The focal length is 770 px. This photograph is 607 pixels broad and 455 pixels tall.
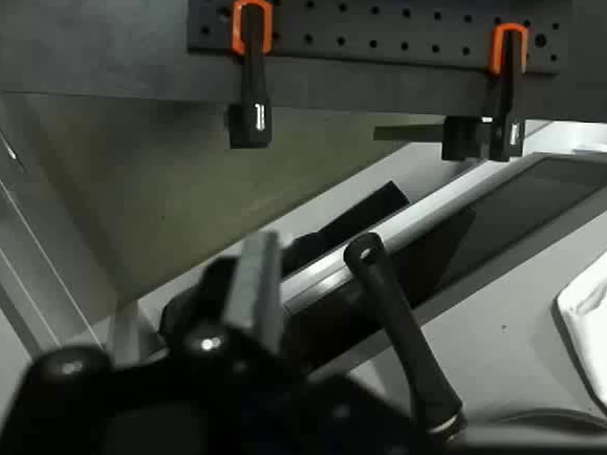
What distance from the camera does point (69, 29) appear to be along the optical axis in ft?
1.82

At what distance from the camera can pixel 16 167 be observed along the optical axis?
45.23 inches

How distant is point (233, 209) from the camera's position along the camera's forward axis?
1.59m

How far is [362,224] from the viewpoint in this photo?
4.860 feet

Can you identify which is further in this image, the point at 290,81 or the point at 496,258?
the point at 496,258

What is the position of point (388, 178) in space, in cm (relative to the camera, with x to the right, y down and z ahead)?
(17.1, -9.9, 153.4)

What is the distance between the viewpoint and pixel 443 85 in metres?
0.61

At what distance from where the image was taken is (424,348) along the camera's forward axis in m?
0.59

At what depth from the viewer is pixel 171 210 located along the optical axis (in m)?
1.57

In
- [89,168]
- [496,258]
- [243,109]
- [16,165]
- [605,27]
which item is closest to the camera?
[243,109]

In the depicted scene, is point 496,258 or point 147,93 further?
point 496,258

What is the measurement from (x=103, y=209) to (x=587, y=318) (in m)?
1.08

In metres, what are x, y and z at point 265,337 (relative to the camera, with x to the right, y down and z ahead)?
(-0.006, 0.017, 0.125)

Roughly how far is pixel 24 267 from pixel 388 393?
1.462 ft

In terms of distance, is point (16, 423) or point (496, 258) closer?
point (16, 423)

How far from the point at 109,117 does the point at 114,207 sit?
0.578 ft

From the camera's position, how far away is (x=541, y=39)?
61.3 centimetres

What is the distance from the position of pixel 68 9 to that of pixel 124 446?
50.1 centimetres

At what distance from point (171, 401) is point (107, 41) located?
0.49 m

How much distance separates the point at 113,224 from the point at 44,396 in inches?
58.54

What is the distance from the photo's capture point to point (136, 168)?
1.54 metres

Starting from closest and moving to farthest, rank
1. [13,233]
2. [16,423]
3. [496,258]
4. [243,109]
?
[16,423] → [243,109] → [496,258] → [13,233]

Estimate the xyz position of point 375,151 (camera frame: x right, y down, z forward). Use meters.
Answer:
(0.155, -0.162, 1.621)
